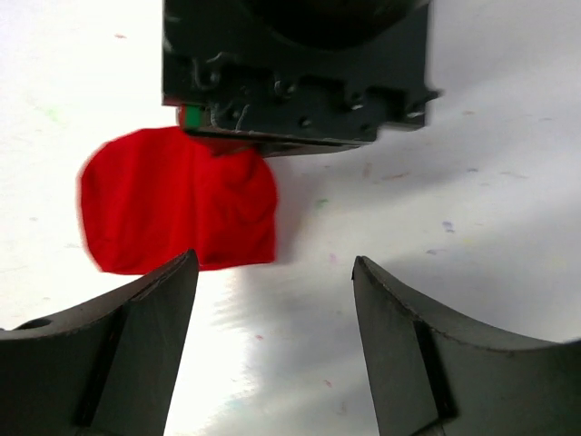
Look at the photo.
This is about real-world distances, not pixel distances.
The straight-line distance between the spot at pixel column 345, row 46 and the spot at pixel column 149, row 211 is 5.7 in.
Compared with the spot at pixel column 345, row 46, the spot at pixel column 557, row 262 is farther from the lens by 3.4 in.
As far as I can tell, the spot at pixel column 121, row 231 is 7.8 in from the camera.
